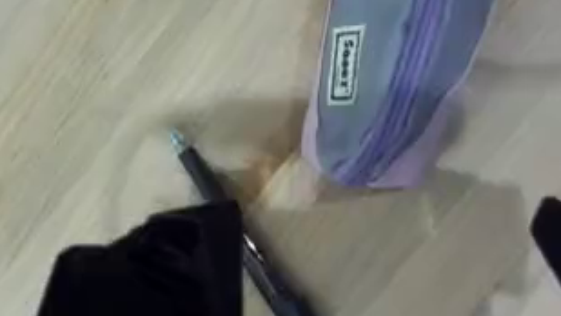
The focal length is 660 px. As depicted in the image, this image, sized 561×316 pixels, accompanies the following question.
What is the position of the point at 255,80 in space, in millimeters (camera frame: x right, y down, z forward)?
(-15, -46, 393)

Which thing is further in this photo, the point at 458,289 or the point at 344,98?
the point at 458,289

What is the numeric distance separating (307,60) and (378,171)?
0.092 meters

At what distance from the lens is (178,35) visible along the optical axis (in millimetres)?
395

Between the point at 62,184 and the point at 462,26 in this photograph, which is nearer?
the point at 462,26

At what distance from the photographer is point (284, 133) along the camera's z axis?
1.286 ft

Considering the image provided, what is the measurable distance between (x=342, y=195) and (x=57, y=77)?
0.612 ft

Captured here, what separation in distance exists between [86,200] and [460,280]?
0.225 meters

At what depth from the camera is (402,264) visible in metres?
0.388

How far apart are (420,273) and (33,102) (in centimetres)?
25.3

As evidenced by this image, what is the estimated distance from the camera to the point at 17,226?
0.395 m

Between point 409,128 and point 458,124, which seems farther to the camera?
point 458,124

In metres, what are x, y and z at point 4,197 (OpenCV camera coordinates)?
(-0.169, 0.024, 0.395)

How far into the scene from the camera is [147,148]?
39.4cm

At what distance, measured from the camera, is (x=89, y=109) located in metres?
0.395

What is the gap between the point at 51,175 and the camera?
39.5cm

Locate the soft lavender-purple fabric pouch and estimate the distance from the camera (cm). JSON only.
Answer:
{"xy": [416, 0], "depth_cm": 29.6}

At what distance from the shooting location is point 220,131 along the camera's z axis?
0.393 meters
